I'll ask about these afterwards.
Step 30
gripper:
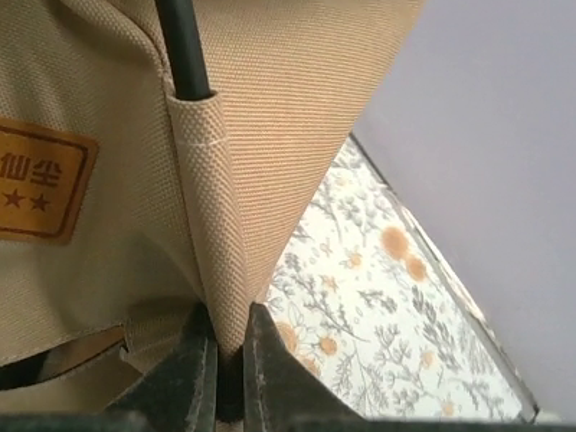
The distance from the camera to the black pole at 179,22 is 95 millimeters.
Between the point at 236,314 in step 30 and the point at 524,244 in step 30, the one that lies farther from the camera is the point at 524,244 in step 30.
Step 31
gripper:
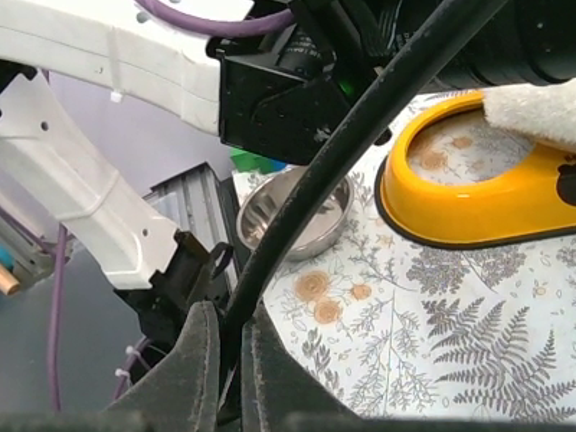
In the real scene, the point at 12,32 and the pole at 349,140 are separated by 273 millimeters, point to point.
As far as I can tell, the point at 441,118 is 663 millimeters from the camera.
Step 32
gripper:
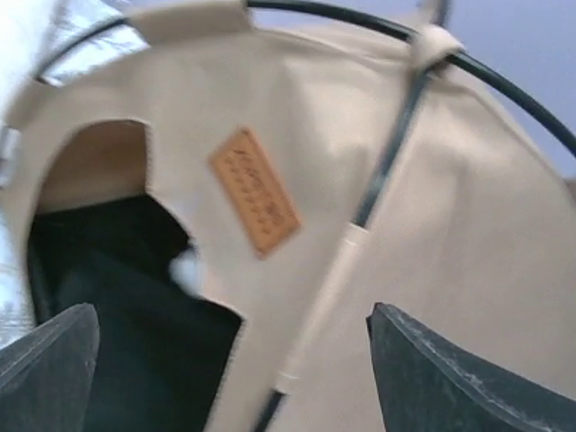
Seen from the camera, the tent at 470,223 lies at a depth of 280 millimeters.
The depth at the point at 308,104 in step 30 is 126 millimeters.
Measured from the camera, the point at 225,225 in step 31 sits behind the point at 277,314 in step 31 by 140 millimeters.
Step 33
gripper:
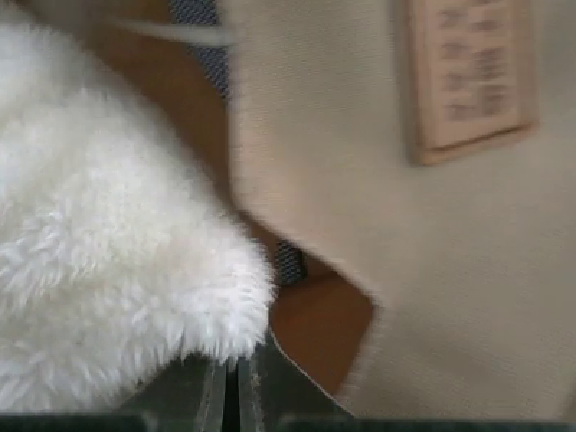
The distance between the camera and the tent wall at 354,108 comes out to 122 millimeters.
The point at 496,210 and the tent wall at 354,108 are 46 millimeters apart.
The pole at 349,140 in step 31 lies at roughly 91 millimeters from the camera.
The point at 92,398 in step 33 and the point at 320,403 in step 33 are 37 millimeters apart.
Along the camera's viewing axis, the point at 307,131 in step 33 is 120 millimeters out.
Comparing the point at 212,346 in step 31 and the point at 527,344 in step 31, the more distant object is the point at 527,344 in step 31.
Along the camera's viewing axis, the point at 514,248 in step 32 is 293 millimeters out.
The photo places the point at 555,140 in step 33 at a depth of 144 millimeters.
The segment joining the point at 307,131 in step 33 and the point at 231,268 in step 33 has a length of 35 millimeters.
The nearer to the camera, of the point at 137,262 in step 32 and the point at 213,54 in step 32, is the point at 213,54 in step 32.
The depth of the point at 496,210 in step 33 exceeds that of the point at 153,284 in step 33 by 43 millimeters.
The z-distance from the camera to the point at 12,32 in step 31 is 296 millimeters.
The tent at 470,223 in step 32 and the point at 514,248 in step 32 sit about 32 millimeters from each other.
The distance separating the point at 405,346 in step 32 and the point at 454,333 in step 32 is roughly 188 millimeters.
